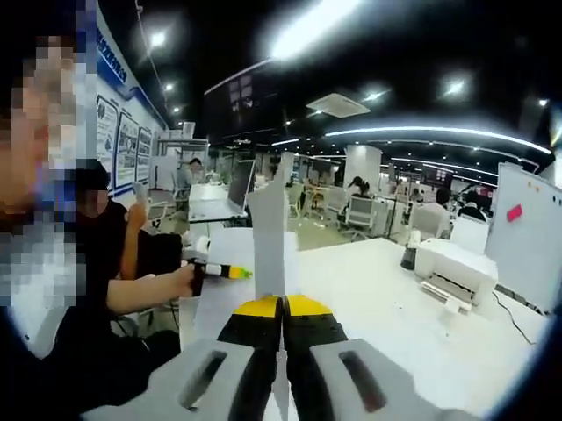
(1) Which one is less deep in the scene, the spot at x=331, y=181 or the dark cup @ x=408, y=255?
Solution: The dark cup @ x=408, y=255
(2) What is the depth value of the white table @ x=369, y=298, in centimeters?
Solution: Approximately 49.5 cm
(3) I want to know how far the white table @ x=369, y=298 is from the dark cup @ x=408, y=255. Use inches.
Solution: Approximately 14.6 in
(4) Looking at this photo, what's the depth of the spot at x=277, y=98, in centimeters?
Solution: Approximately 63.9 cm
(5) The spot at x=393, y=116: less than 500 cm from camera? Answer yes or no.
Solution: Yes
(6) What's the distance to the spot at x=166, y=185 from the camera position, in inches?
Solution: Approximately 145.0 in
